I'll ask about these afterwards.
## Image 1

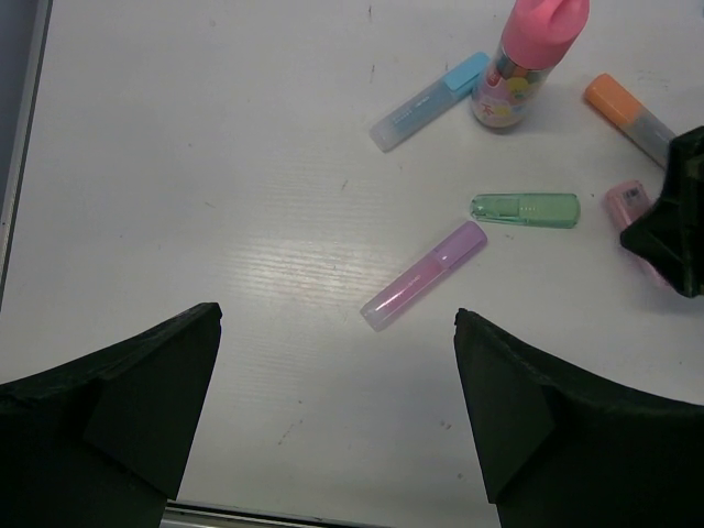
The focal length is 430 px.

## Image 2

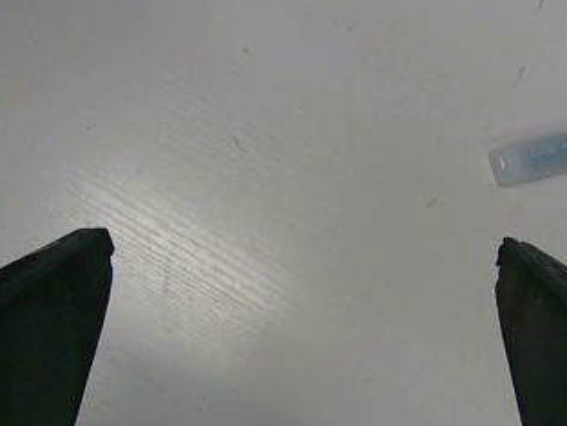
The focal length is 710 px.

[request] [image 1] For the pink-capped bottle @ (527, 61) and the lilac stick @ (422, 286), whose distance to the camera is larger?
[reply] The lilac stick
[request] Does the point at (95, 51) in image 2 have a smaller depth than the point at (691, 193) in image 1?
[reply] No
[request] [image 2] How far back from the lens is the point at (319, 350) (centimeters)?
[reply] 38.9 cm
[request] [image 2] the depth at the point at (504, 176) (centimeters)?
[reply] 41.3 cm
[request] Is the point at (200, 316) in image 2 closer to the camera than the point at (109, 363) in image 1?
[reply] No
